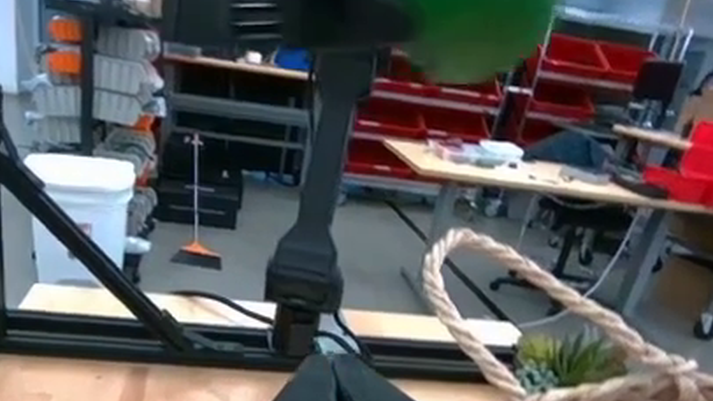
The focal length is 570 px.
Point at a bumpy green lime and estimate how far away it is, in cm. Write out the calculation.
Pixel: (478, 2)
Edges: (413, 21), (550, 21)
Span in the image = 550 - 413 = 137 px
Real span ~ 5.4 cm
Distance = focal length * real span / span in the image = 570 * 5.4 / 137 = 22.5 cm
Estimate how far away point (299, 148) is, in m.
4.129
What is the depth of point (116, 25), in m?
2.351
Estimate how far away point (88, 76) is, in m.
2.319
